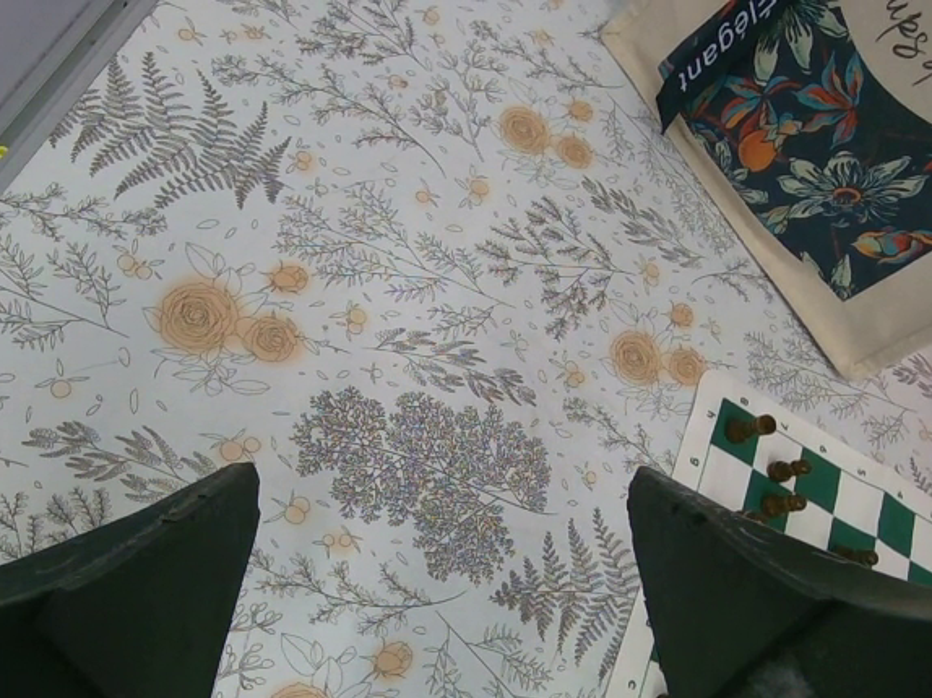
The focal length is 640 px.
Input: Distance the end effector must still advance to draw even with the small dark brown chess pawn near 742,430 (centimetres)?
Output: 18.4 centimetres.
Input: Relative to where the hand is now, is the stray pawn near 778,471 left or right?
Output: Right.
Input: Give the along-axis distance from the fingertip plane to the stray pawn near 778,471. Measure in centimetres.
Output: 16.1 centimetres.
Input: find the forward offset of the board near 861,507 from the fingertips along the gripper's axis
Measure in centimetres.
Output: 15.4 centimetres.
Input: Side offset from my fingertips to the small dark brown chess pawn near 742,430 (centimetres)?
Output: Right: 20.6 centimetres.
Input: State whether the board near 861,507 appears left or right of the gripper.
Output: Right.
